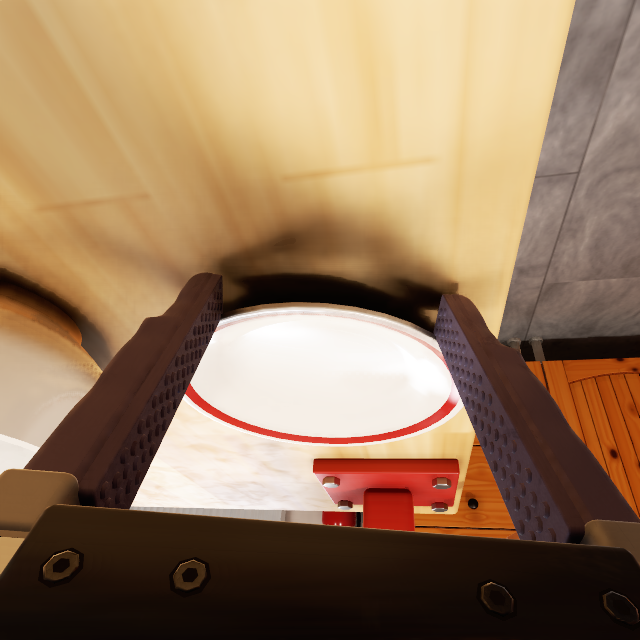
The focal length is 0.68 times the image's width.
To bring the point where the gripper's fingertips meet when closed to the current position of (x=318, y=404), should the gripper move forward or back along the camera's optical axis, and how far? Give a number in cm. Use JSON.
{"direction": "forward", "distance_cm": 8.7}

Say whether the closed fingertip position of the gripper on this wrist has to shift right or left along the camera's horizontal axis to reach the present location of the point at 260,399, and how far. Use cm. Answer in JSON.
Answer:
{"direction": "left", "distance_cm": 3.7}

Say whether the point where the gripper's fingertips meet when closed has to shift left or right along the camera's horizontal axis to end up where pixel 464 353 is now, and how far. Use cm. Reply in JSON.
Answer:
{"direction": "right", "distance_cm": 4.0}

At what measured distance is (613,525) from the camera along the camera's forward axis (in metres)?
0.07

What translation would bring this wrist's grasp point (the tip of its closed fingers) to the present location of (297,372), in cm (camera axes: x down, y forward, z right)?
(3.3, 5.7, -1.5)

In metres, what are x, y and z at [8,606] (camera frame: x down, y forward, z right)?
(0.031, 0.048, -0.034)

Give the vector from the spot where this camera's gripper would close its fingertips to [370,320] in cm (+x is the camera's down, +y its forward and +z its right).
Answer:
(0.6, -0.7, 1.4)

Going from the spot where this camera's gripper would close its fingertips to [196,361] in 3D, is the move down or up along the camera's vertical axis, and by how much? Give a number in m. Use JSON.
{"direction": "down", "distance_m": 0.019}

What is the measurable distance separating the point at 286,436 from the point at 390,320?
0.13m

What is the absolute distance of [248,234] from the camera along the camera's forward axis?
6.11 inches

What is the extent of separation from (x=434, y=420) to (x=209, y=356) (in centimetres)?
11.8

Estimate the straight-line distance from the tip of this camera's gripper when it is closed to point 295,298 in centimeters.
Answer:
2.1

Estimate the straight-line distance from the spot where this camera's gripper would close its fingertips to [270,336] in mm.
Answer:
43

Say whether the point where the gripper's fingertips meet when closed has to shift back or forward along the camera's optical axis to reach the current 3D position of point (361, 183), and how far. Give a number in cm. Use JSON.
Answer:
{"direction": "back", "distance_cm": 3.3}

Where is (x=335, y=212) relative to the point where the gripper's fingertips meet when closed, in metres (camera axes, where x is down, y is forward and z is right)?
(-0.029, -0.023, 0.001)

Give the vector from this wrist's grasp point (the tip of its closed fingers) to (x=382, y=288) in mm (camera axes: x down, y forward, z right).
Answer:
(-6, 6, 21)

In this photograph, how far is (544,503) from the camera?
0.08 meters

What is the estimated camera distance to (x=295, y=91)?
0.11 m

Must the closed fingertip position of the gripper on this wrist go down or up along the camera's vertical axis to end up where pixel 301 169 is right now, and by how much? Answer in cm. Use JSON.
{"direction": "up", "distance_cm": 3.9}
